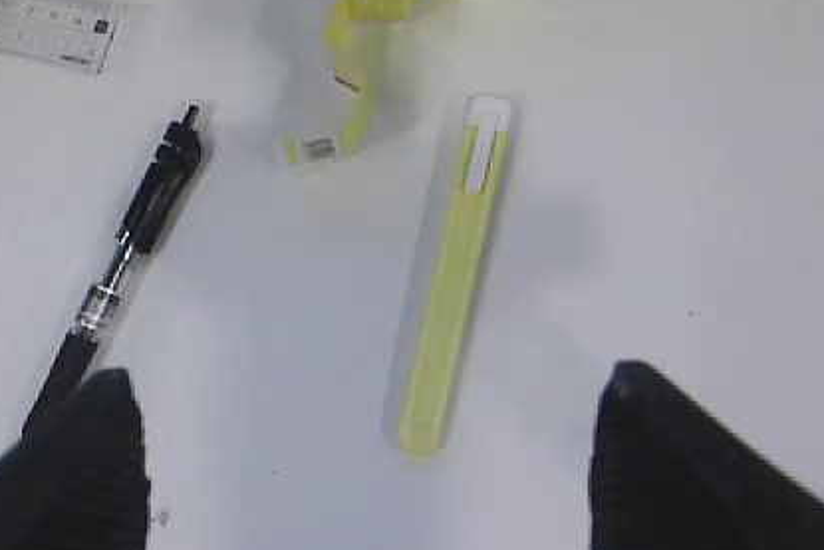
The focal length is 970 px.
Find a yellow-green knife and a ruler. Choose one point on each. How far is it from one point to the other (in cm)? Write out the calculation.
Yellow-green knife: pixel (483, 145), depth ≈ 34.5 cm
Ruler: pixel (52, 26), depth ≈ 37.6 cm
Offset in the image plane ≈ 16.9 cm
Depth offset = 37.6 - 34.5 = 3.1 cm
Total distance = sqrt(offset in the image plane^2 + depth offset^2) = sqrt(16.9^2 + 3.1^2) = 17.2 cm
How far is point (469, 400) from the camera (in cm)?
33.8
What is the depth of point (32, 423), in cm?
34.3
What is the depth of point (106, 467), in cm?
10.1
